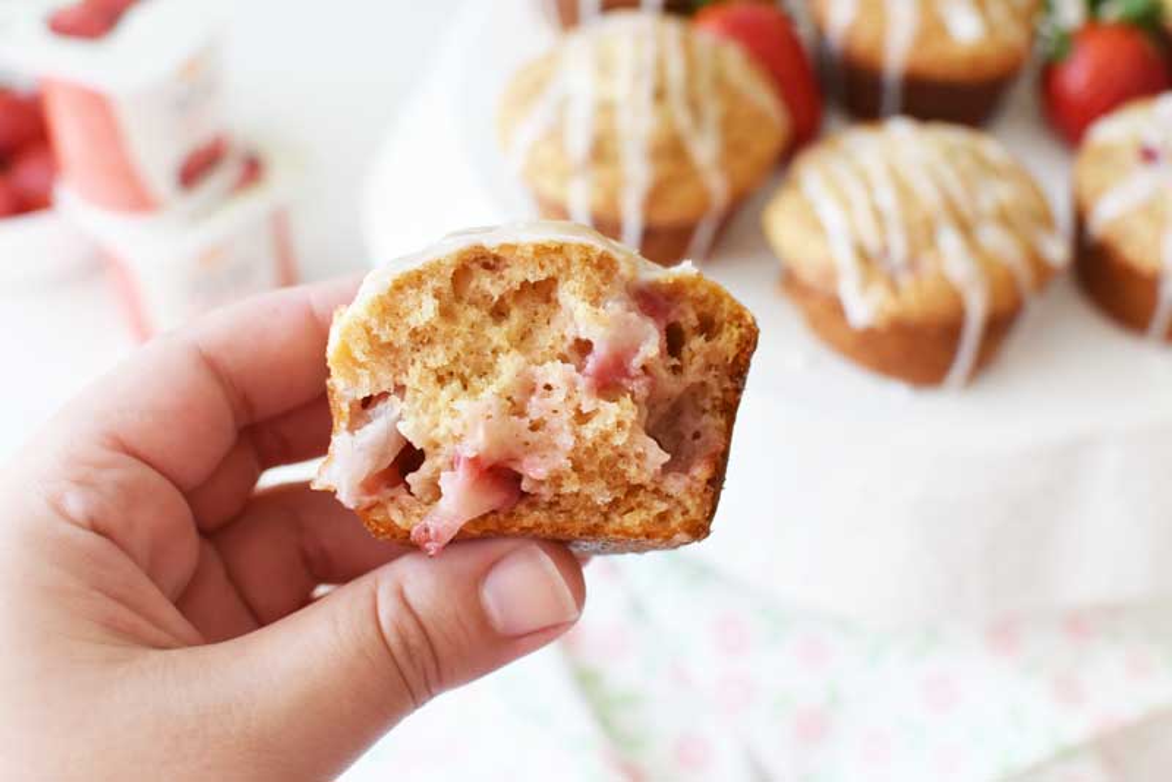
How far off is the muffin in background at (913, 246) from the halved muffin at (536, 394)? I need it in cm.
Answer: About 16.3cm, straight-line.
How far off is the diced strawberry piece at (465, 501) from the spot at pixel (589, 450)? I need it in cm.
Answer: About 2.2cm, straight-line.
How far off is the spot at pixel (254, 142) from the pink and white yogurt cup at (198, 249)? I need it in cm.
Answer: About 5.0cm, straight-line.
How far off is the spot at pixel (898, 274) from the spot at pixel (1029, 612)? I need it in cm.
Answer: About 9.5cm, straight-line.
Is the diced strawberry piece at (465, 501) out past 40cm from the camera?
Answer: no
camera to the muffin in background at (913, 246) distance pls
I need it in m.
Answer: Roughly 0.436m.
